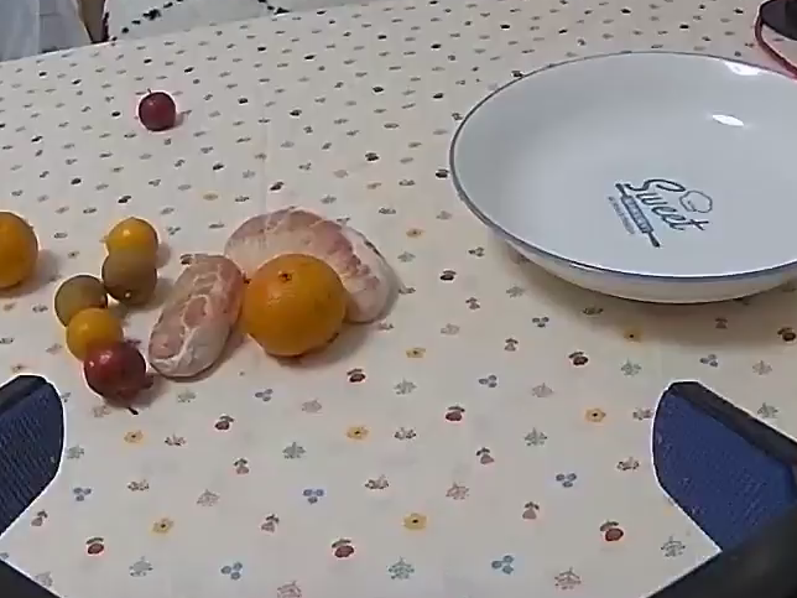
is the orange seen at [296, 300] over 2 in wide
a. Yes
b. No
b

